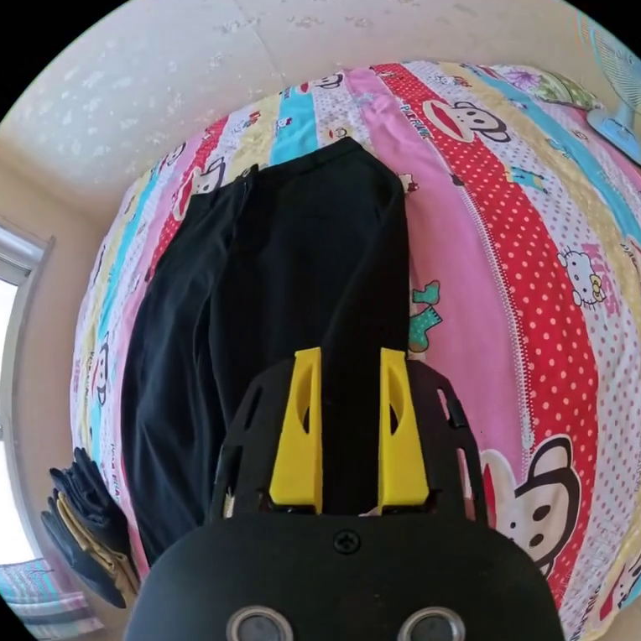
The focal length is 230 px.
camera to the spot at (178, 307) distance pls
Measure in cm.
around 32.7 centimetres

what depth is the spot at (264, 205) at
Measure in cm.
around 35.7 centimetres

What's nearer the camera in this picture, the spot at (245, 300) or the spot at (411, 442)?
the spot at (411, 442)

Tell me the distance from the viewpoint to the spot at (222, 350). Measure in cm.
around 25.4 centimetres

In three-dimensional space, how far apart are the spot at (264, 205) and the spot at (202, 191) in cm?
around 29.3 centimetres

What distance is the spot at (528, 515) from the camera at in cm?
around 12.4 centimetres

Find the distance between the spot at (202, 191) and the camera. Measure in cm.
around 51.2 centimetres

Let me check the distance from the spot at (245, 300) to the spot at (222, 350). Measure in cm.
around 6.7 centimetres

